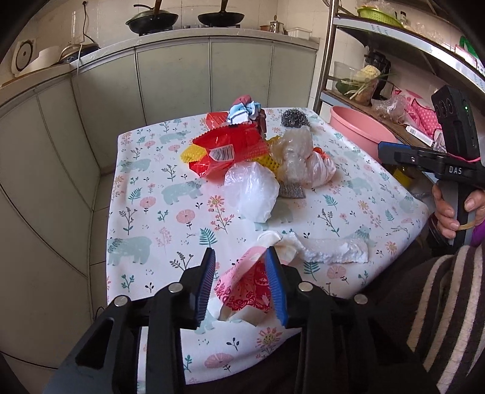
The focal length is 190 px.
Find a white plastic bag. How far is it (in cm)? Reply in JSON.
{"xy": [251, 191], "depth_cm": 18.6}
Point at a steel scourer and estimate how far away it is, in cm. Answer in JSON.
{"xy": [294, 118], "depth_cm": 37.7}
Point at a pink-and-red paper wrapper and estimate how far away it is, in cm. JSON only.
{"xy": [242, 282], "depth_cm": 13.8}
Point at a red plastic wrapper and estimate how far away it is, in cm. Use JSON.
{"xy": [230, 145], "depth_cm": 17.8}
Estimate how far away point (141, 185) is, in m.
0.25
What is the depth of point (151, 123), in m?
0.91
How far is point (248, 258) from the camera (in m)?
0.14
